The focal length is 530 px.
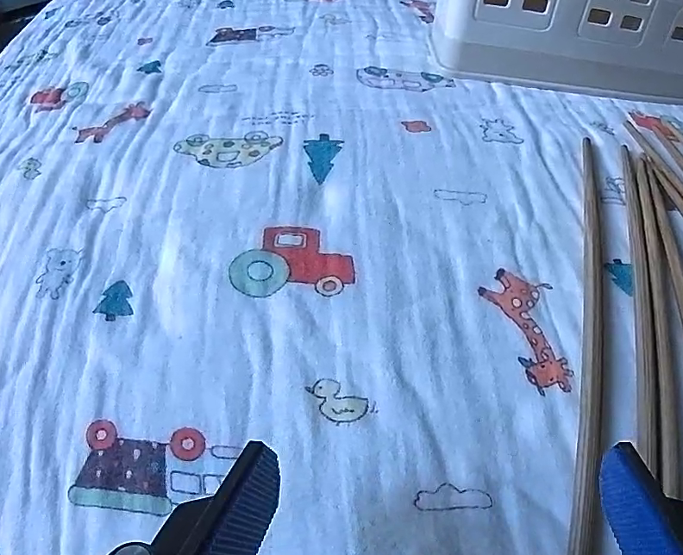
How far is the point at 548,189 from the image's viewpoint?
22.2 cm

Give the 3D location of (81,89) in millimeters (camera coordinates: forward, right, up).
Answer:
(289, -166, 117)

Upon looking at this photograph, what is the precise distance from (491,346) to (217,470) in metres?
0.096

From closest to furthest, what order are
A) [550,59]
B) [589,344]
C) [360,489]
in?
[360,489]
[589,344]
[550,59]

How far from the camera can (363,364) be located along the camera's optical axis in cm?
16.7

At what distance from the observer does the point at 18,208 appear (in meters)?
0.217

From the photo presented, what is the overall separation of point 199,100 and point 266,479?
221mm

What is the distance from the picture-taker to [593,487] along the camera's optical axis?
13.4cm

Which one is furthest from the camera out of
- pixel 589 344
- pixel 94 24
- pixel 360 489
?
pixel 94 24

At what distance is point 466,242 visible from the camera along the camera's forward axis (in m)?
0.201

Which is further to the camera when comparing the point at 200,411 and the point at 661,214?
the point at 661,214

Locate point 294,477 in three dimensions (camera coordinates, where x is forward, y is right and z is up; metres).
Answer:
(0.144, -0.015, -0.056)

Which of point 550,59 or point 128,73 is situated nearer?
point 550,59

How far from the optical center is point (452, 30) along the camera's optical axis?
0.901ft

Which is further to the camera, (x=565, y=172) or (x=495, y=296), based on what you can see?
(x=565, y=172)

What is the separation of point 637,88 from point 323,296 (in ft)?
0.819

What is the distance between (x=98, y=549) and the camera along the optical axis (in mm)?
128

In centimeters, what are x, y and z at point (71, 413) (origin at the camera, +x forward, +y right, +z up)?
(15.6, -9.1, -4.2)

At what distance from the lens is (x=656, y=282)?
0.598 ft

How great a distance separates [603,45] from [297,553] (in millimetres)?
299

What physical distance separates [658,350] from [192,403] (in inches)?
6.29

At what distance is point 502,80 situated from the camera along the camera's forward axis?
0.288m

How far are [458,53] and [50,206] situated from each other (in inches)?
9.00
